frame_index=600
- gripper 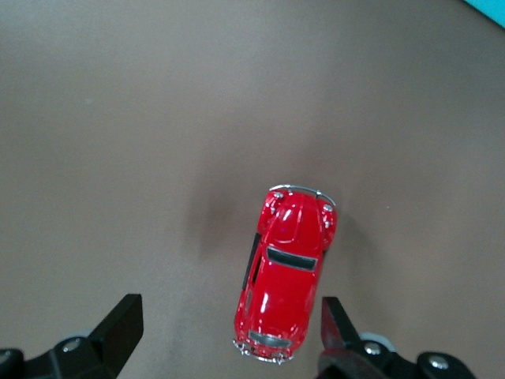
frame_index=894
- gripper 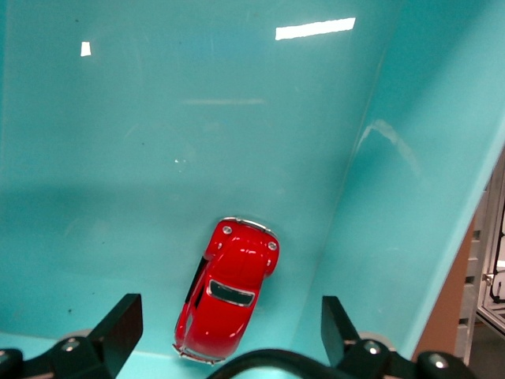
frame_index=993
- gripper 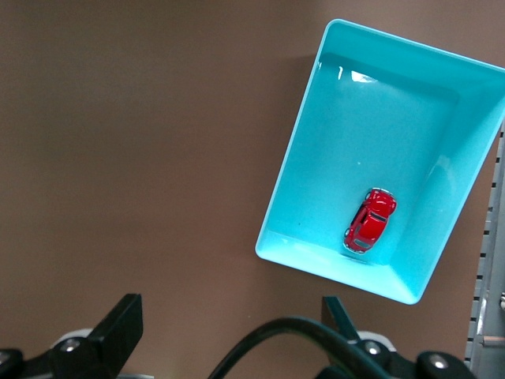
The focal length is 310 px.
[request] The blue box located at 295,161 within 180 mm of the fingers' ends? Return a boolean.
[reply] false
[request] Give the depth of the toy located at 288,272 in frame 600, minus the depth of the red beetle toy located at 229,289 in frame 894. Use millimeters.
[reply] -34 mm
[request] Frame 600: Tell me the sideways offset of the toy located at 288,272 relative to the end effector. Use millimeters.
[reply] 29 mm to the right
